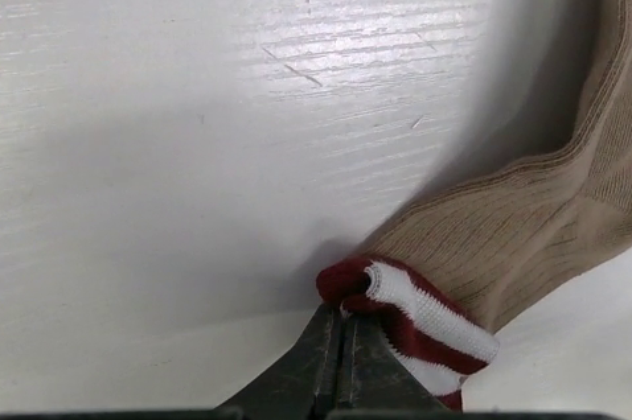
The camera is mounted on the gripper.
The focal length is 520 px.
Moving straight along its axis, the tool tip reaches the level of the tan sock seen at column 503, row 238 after 2.1 centimeters.
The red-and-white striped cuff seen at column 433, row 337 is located 2.9 centimeters from the end effector's fingertips.
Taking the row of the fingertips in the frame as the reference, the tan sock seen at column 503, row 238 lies above it.
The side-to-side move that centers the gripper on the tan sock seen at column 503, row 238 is 4.7 centimeters right.
